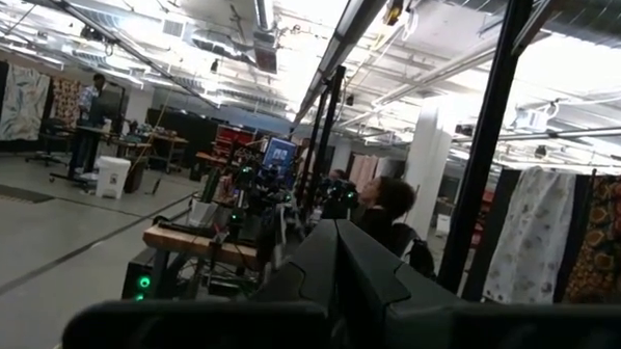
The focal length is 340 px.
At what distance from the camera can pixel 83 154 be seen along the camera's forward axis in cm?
570.3

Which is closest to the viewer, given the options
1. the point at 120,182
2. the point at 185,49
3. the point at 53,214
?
the point at 53,214

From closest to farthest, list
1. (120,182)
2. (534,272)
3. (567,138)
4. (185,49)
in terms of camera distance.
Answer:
(534,272), (567,138), (120,182), (185,49)

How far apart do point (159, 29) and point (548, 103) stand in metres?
5.578

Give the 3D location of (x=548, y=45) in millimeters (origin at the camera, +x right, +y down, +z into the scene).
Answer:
(2157, -1170, 3038)

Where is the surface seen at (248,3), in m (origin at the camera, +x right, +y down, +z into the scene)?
(-0.798, -2.206, 4.329)

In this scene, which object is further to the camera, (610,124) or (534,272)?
(610,124)

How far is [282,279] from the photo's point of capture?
6.5 centimetres

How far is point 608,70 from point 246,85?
4841mm

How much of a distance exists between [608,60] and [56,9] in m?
7.207

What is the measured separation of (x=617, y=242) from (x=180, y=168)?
586.6 centimetres

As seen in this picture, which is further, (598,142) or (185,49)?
(185,49)

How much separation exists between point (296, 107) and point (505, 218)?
3800 millimetres

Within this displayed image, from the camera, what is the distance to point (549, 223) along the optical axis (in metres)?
2.836

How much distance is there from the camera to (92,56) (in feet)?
18.684

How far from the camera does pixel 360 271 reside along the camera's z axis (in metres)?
0.073

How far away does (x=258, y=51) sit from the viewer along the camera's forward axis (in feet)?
17.226

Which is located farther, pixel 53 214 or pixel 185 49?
pixel 185 49

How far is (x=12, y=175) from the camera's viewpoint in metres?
5.093

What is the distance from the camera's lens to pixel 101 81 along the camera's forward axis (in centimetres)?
567.2

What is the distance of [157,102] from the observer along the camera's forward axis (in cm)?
599.4

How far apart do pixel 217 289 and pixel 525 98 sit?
4.204m

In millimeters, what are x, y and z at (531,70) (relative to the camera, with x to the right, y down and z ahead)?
(2337, -1105, 3555)
